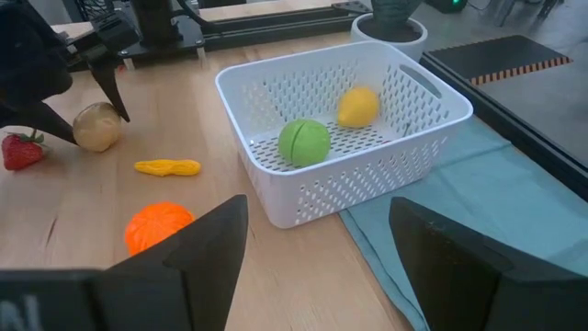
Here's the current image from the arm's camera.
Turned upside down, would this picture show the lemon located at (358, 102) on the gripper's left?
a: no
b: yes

b

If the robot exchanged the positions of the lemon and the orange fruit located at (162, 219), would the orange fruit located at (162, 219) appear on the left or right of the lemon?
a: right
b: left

a

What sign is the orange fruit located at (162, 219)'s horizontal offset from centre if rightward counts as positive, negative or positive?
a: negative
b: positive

a

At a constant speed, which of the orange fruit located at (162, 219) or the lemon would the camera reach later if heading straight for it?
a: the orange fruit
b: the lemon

b

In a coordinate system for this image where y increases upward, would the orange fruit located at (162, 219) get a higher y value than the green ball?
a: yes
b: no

b

